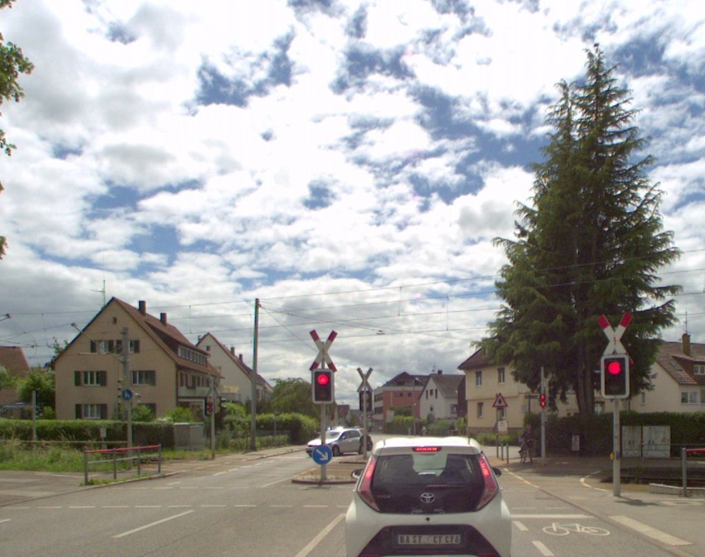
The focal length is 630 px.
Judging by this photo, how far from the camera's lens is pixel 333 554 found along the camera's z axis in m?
7.24

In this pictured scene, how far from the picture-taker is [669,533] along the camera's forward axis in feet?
26.3

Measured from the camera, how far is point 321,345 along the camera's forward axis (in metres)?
18.5

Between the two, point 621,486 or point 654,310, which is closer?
point 621,486

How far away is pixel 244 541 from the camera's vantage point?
825 cm

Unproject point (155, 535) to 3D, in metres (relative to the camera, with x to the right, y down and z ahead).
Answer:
(-2.84, 3.66, 8.86)

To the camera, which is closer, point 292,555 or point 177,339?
point 292,555

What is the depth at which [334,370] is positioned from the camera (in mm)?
18457

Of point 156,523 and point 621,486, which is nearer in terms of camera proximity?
point 156,523

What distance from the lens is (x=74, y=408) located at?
56536 mm

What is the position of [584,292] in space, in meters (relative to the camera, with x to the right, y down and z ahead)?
(10.29, 0.60, 27.32)

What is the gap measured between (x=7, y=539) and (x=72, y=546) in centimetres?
137

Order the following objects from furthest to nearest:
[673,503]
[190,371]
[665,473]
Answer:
[190,371] → [665,473] → [673,503]

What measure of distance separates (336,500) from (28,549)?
624cm

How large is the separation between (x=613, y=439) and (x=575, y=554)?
71.3 ft

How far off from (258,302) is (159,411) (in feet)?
64.2

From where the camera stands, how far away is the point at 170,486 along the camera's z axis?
1759cm

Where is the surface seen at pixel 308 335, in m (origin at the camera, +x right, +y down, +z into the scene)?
(-1.22, 1.68, 18.65)

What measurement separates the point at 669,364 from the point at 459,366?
65.6 ft

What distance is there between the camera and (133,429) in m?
35.7

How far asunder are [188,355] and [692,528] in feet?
198

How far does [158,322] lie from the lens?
6809cm

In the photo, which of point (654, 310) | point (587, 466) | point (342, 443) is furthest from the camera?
point (342, 443)
